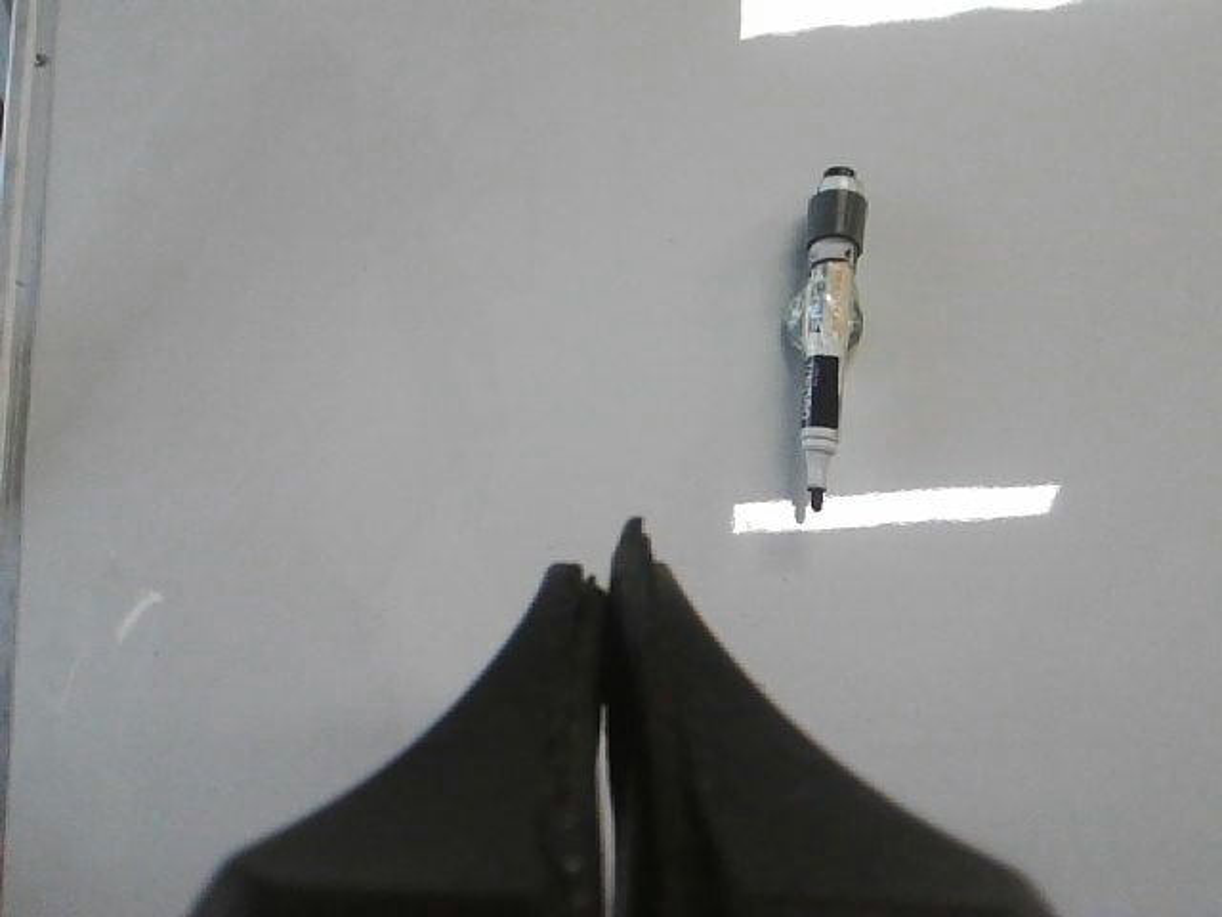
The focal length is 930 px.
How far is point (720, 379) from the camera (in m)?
0.380
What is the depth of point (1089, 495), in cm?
36.0
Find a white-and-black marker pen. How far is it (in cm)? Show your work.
Position in the image: (825, 314)
Endpoints: (815, 510), (832, 169)
Apparent span = sqrt((832 - 815)**2 + (510 - 169)**2) = 341 px
Actual span ~ 13.2 cm
Depth = focal length * actual span / apparent span = 930 * 13.2 / 341 = 36.0 cm
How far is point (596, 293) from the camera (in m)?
0.392
